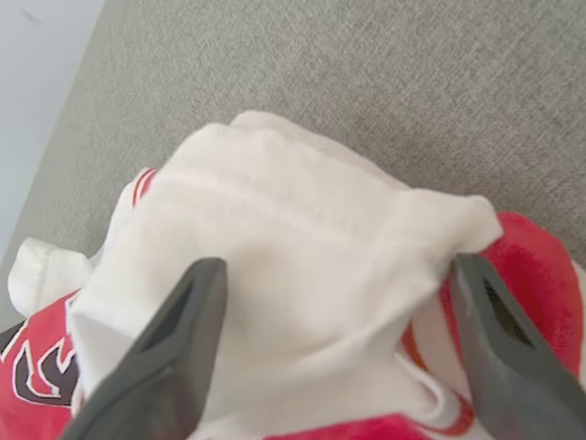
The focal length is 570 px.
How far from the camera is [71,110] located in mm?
404

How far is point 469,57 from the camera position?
0.152 meters

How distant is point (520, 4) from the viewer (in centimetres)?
14.2

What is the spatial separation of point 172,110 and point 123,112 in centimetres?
5.9

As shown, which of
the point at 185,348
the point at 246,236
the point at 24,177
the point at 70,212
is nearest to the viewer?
the point at 185,348

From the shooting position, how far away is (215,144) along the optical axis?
0.131 m

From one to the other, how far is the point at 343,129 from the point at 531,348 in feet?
0.379

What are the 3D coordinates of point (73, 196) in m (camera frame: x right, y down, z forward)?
(-0.131, -0.014, 0.359)

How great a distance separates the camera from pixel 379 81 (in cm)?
17.5

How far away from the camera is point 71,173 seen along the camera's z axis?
1.218ft

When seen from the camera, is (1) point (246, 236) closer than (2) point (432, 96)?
Yes

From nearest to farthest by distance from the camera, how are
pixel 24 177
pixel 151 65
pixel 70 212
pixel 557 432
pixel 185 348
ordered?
1. pixel 557 432
2. pixel 185 348
3. pixel 151 65
4. pixel 70 212
5. pixel 24 177

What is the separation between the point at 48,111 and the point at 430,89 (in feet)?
1.744

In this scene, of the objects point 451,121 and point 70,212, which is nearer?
point 451,121

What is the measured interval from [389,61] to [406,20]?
0.013 m

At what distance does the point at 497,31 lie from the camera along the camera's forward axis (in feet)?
0.480

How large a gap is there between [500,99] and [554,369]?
87 millimetres

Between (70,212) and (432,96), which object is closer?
(432,96)

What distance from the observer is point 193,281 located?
0.339 feet

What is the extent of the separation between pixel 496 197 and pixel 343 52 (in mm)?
76

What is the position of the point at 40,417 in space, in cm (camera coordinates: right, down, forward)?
(-11.2, 8.9, 26.0)

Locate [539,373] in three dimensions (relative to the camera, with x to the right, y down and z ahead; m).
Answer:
(0.035, 0.022, 0.076)

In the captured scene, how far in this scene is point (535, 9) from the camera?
0.455 feet
